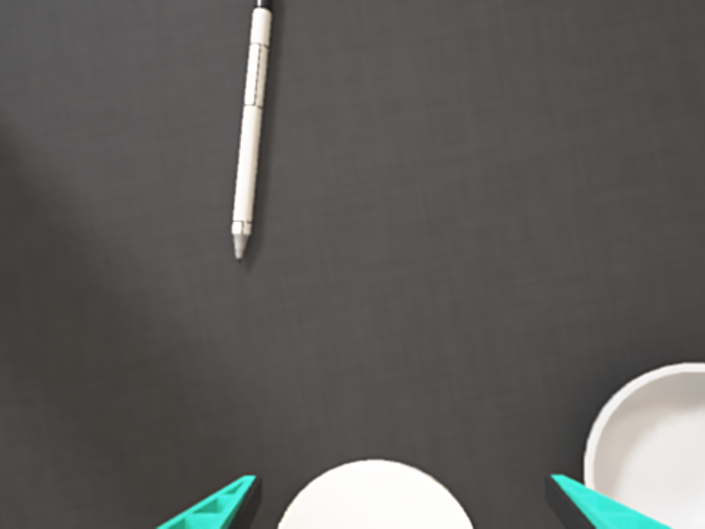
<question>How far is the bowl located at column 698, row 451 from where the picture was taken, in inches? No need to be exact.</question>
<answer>8 in</answer>
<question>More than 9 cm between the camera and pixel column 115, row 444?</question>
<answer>yes</answer>
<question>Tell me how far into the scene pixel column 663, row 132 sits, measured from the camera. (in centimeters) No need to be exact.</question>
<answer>21 cm</answer>
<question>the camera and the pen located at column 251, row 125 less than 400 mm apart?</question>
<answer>yes</answer>
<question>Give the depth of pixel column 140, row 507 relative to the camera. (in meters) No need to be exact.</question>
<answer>0.21 m</answer>
